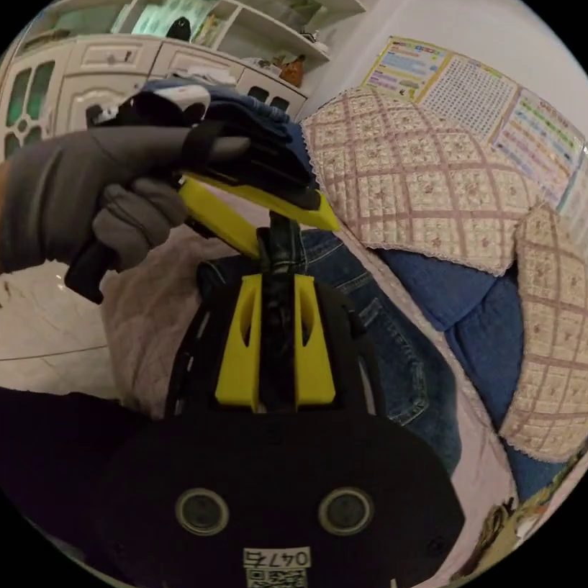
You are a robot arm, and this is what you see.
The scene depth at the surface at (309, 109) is 127cm.
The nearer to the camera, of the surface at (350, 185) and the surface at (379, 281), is the surface at (379, 281).
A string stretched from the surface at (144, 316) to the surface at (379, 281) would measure 64cm.
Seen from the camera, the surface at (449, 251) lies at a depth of 58cm.
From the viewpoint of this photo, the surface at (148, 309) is 25cm away.
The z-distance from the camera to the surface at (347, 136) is 78cm.
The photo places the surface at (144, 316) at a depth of 24cm.
